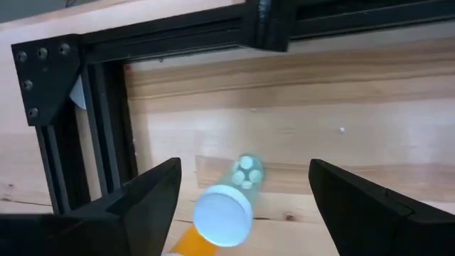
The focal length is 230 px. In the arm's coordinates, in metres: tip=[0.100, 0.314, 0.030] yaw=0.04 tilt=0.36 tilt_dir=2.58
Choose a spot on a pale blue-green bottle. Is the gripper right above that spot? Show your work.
Pale blue-green bottle: at (234, 195)
Going straight down, the gripper lands at: (262, 151)
Offset right in the picture: about -0.002 m
Offset up in the picture: about -0.005 m
Picture right, in the arm's axes = (cos(yaw), sin(yaw)) = (cos(0.04), sin(0.04)) = (0.999, 0.040)
Picture up, in the arm's axes = (-sin(yaw), cos(yaw)) = (-0.040, 0.999)
Move = offset right * picture right + offset up * picture up = -0.002 * (0.999, 0.040) + (-0.005) * (-0.040, 0.999) = (-0.002, -0.005) m
New position = tip + move = (0.100, 0.314) + (-0.002, -0.005) = (0.098, 0.309) m
Distance to move = sqrt((-0.002)^2 + (-0.005)^2) = 0.005 m
Lined up (within 0.02 m)? 0.005 < 0.02, so yes
